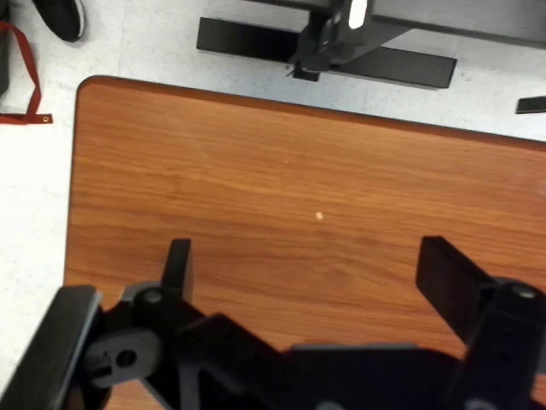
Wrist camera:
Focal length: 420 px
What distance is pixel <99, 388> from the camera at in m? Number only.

0.105

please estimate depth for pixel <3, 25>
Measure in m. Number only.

0.863

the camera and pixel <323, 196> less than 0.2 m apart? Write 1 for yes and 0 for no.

0

